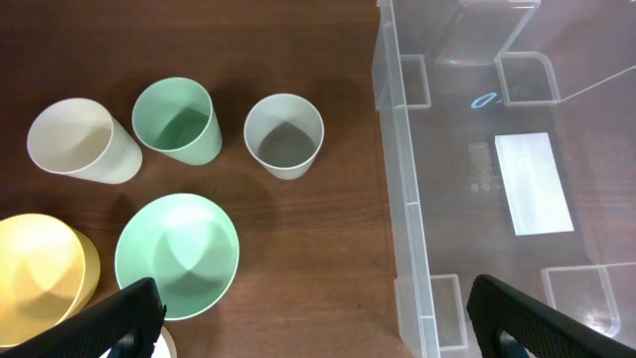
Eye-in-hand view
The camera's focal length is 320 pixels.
wrist frame vert delta from the gripper axis to the container at pixel (504, 75) (inches; count up as positive):
+0.4
the yellow bowl at pixel (50, 259) fingertip range (inches):
15.4
end effector advance needed to reach the container at pixel (504, 75) (inches):
14.8
